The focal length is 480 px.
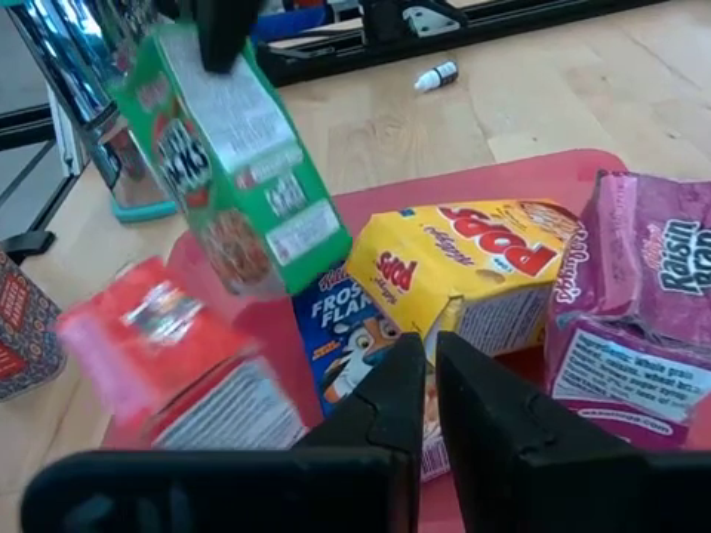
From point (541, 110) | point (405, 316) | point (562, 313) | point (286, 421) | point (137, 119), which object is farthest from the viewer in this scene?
point (541, 110)

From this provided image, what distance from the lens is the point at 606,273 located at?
0.433 ft

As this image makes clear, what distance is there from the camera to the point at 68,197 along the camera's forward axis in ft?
1.63

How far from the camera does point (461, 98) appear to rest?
468mm

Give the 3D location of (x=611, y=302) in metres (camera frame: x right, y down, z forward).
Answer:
(0.068, 0.010, 0.124)

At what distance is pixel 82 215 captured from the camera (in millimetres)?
463

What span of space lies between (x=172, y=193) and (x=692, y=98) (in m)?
0.41

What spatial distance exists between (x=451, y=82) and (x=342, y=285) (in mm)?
329

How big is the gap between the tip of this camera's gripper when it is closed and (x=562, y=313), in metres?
0.05

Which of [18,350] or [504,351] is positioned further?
[18,350]

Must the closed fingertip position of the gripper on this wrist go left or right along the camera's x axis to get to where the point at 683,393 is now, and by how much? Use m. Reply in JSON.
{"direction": "right", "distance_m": 0.068}

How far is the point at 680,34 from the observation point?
1.530 feet

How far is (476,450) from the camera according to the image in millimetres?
74

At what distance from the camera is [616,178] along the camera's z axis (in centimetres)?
15.3

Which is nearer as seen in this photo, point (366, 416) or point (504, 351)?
point (366, 416)

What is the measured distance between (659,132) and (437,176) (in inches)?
6.94

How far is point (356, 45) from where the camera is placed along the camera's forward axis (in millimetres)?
580

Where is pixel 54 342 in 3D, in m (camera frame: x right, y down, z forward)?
(-0.202, 0.051, 0.329)

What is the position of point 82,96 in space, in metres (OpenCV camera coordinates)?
(-0.210, -0.130, 0.377)

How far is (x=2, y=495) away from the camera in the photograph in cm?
26.5

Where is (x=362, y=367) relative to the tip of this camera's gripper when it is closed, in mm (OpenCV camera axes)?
(-13, 27, 109)

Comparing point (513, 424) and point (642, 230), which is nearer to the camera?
point (513, 424)

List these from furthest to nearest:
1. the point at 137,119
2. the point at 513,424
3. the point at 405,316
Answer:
the point at 137,119, the point at 405,316, the point at 513,424

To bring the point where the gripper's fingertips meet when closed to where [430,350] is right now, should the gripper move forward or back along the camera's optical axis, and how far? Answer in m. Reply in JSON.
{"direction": "forward", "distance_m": 0.076}

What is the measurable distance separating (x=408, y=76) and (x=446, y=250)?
38.6 centimetres

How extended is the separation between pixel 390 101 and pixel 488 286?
0.36 metres
